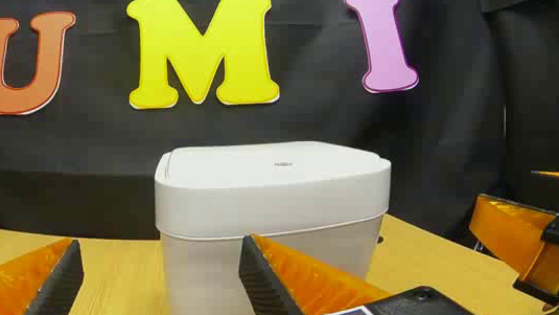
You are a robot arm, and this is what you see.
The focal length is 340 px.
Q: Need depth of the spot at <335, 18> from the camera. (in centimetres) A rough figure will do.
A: 72 centimetres
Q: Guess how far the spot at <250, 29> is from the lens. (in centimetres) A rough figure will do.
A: 70 centimetres
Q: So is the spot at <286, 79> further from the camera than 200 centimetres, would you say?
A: No
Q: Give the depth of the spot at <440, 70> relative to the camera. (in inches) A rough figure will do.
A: 31 inches
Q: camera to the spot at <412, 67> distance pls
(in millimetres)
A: 771 millimetres
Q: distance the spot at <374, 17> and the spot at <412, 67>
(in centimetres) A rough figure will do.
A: 17 centimetres
